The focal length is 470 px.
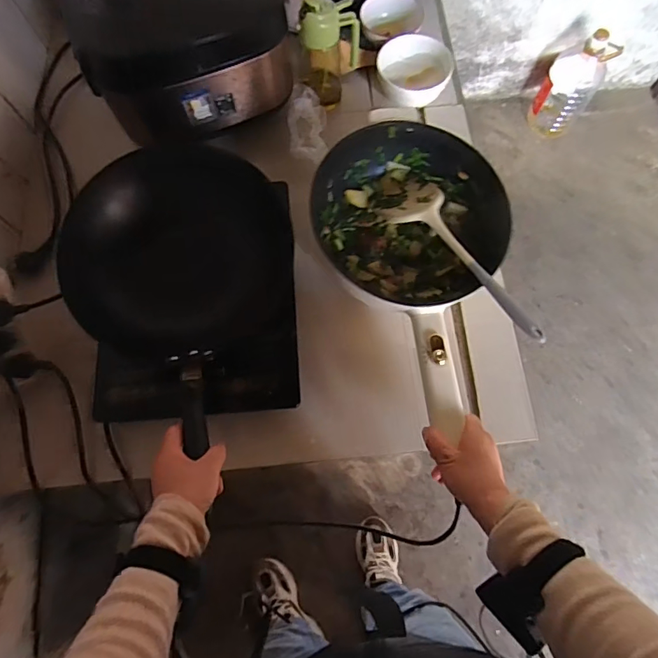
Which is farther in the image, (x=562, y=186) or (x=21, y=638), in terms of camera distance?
(x=562, y=186)

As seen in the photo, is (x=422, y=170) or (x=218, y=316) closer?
(x=218, y=316)

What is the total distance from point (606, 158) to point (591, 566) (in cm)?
156.6

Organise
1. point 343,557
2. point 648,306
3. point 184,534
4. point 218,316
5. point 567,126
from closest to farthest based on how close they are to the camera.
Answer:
point 184,534 → point 218,316 → point 343,557 → point 648,306 → point 567,126

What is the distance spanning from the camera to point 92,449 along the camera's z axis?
66.3 centimetres

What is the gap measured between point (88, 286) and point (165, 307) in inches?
3.74

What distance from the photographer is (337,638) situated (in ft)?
3.781

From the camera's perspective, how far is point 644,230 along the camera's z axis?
1.512 m

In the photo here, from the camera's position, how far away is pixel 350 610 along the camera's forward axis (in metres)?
1.159

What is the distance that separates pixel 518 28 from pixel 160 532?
1602 mm

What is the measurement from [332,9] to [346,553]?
1.181 m

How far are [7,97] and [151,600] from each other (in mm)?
799

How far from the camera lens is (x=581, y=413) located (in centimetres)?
129.3

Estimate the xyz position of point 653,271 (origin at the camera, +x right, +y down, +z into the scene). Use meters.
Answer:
(1.025, -0.184, 1.458)

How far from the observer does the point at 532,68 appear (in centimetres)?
151.3

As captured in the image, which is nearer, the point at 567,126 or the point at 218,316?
the point at 218,316

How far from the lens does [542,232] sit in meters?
1.429

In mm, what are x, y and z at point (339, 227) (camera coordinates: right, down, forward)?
(15, -152, 697)

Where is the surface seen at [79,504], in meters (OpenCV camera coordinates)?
(-0.416, 0.291, 0.791)

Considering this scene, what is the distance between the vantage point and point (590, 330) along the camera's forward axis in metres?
1.397

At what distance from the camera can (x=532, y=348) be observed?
1.341 m

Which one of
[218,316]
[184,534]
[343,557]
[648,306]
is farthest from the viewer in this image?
[648,306]

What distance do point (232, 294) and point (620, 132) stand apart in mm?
1598
